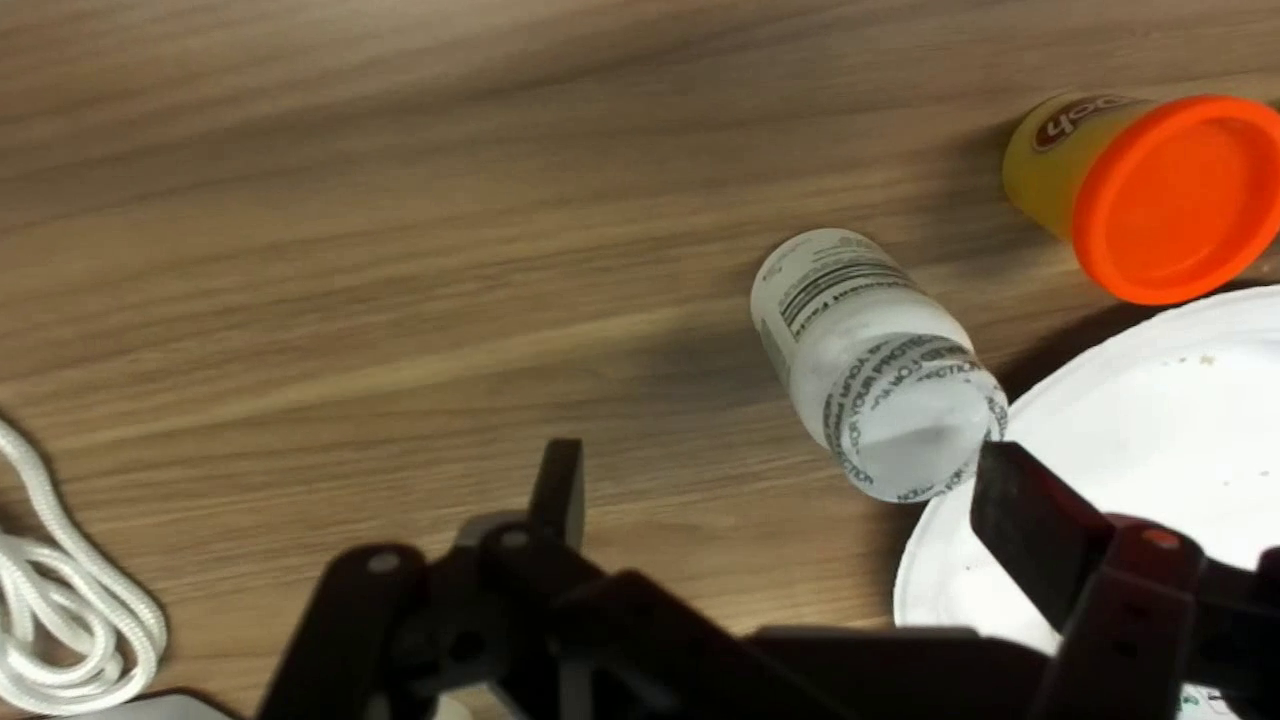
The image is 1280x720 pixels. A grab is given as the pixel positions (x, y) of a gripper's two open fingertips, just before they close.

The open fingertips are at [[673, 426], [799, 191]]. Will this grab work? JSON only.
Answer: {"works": false, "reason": "misses"}

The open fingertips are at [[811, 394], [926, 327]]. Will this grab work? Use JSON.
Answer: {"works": false, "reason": "too_narrow"}

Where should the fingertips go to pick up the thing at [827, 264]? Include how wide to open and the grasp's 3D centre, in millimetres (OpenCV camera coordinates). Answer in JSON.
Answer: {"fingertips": [[762, 430], [982, 286]], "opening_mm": 66, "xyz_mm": [59, -1, 192]}

